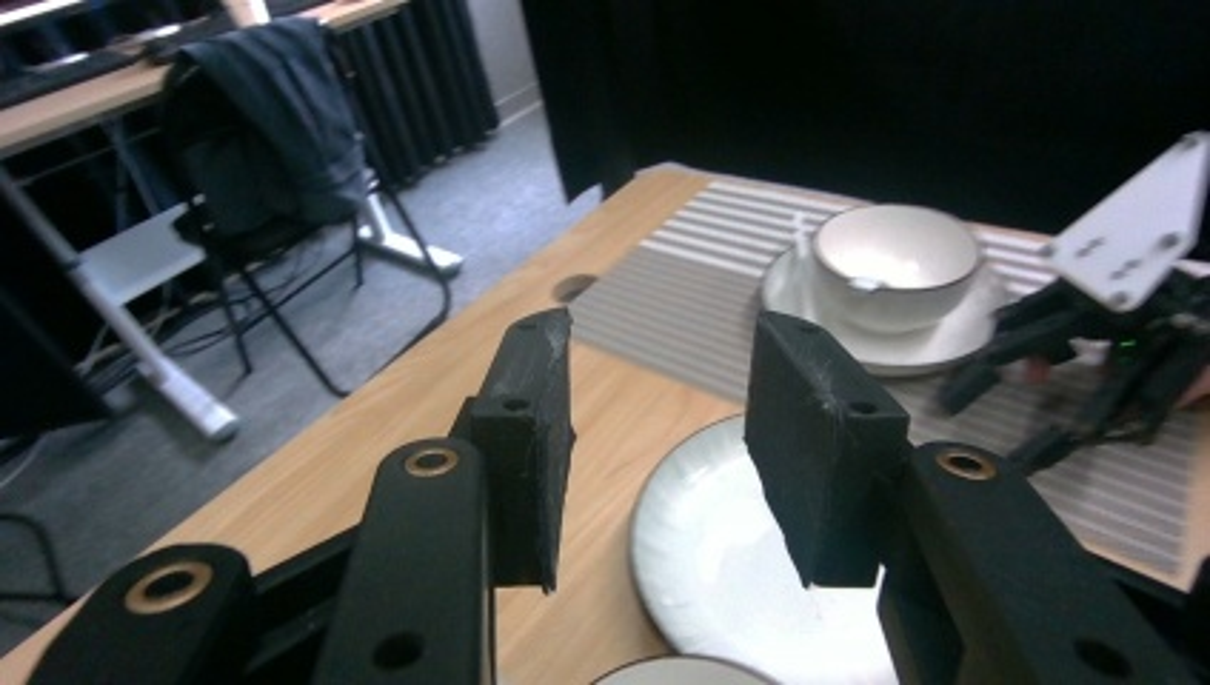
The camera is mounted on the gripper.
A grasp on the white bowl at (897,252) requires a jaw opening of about 110 mm.
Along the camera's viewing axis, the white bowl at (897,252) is 488 mm out.
